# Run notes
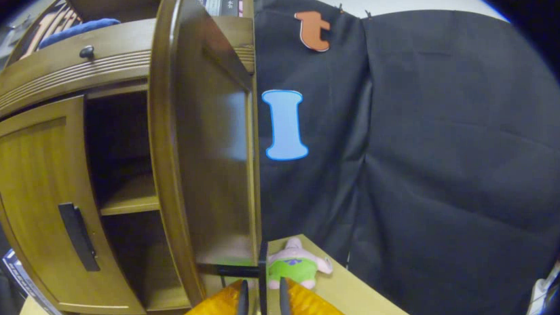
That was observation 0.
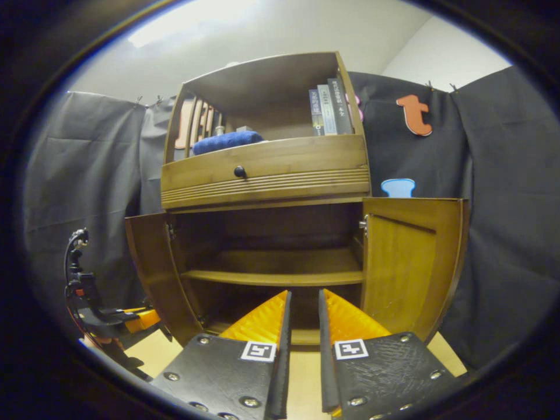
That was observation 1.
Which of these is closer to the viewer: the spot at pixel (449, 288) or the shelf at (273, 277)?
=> the spot at pixel (449, 288)
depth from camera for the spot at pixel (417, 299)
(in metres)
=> about 0.147 meters
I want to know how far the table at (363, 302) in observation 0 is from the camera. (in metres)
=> about 0.410 meters
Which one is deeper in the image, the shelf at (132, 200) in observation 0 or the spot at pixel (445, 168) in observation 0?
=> the spot at pixel (445, 168) in observation 0
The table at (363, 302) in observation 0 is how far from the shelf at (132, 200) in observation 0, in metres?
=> about 0.589 meters
